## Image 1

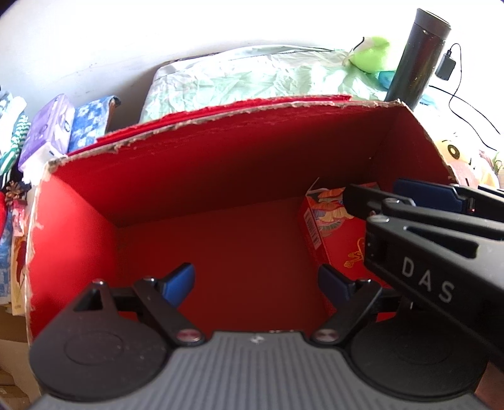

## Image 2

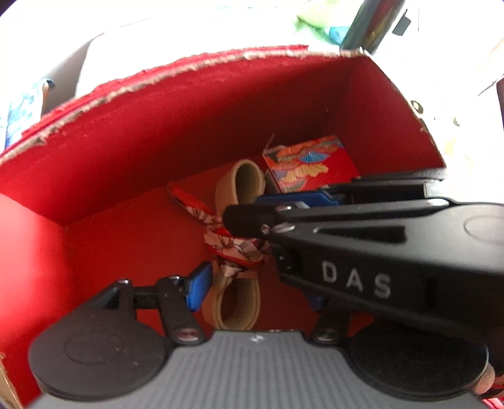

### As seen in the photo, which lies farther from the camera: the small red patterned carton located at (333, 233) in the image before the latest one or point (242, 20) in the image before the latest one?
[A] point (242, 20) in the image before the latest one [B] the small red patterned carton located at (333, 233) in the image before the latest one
A

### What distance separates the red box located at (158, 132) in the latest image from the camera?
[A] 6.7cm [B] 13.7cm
B

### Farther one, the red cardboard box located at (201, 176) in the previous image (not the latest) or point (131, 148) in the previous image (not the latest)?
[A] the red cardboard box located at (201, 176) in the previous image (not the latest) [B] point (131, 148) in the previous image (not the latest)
A

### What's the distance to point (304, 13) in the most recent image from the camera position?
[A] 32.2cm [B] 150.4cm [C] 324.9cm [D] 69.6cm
A

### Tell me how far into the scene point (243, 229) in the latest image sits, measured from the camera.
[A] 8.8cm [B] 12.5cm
B

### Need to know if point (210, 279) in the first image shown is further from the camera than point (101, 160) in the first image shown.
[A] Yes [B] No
A

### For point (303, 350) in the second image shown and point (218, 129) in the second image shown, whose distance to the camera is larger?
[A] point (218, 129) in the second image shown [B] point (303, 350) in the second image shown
A

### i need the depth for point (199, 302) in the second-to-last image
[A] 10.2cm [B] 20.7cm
B

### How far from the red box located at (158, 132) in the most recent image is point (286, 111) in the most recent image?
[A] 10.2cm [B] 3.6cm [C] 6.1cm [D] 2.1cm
A

